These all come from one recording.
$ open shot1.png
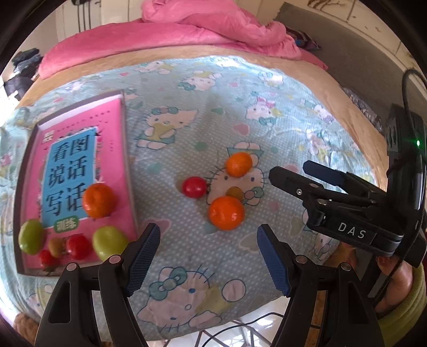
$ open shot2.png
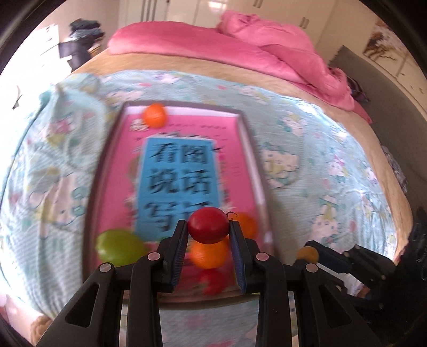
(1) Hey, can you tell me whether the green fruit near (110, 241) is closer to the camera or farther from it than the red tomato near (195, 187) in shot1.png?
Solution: closer
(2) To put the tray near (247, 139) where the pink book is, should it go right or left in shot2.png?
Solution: left
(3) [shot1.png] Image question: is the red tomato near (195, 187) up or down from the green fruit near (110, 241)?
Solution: up
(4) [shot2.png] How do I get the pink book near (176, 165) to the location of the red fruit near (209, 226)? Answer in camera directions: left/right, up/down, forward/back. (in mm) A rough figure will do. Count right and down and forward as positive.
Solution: (47, 54, -120)
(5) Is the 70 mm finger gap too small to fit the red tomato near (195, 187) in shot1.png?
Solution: no
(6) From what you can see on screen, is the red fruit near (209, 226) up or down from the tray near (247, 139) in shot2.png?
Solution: down
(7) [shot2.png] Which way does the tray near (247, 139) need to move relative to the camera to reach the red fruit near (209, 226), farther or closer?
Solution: closer
